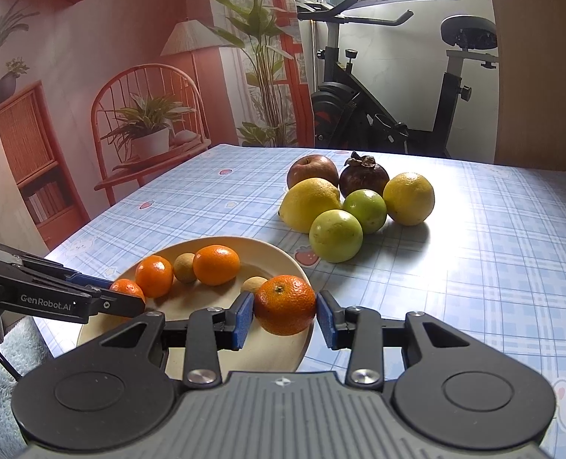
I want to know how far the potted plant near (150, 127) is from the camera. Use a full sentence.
The scene depth at the potted plant near (150, 127) is 838mm.
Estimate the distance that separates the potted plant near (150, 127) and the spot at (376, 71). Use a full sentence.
The segment joining the potted plant near (150, 127) and the spot at (376, 71) has a length of 1092mm.
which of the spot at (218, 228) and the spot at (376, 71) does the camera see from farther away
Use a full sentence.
Of the two, the spot at (218, 228) and the spot at (376, 71), the farther is the spot at (376, 71).
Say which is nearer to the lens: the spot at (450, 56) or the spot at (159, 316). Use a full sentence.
Comparing the spot at (450, 56) and the spot at (159, 316), the smaller distance from the camera belongs to the spot at (159, 316).
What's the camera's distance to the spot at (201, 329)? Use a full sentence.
The camera sees the spot at (201, 329) at a depth of 81mm.
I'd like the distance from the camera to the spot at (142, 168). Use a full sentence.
In this image, the depth of the spot at (142, 168) is roughly 876mm.
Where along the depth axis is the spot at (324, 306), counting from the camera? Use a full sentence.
In camera coordinates, the spot at (324, 306) has a depth of 114mm.
